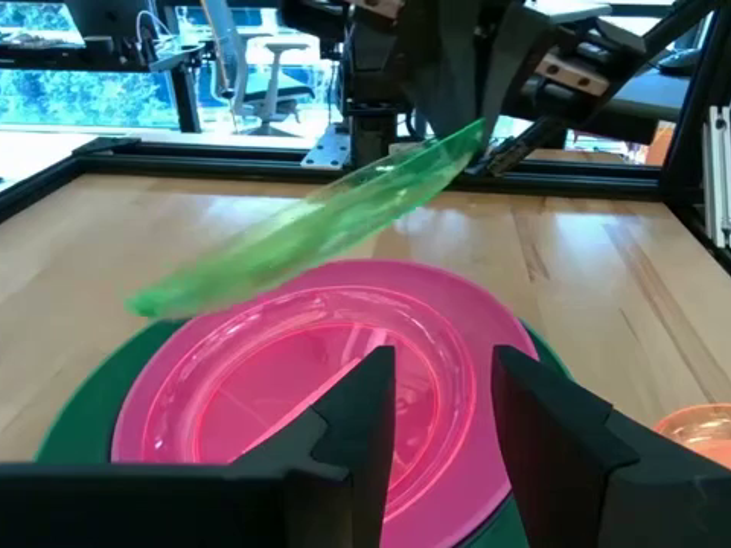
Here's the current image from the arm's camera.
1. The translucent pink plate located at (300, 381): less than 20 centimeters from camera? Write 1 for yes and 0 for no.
0
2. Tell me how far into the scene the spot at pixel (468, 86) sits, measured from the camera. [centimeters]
Around 21.8 centimeters.
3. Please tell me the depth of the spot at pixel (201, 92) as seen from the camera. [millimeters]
It's about 2542 millimeters away.
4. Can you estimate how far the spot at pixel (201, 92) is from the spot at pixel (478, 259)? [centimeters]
It comes to 245.6 centimeters.
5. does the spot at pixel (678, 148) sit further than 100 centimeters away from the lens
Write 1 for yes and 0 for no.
0
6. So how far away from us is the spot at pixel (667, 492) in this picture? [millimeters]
About 46 millimeters from the camera.
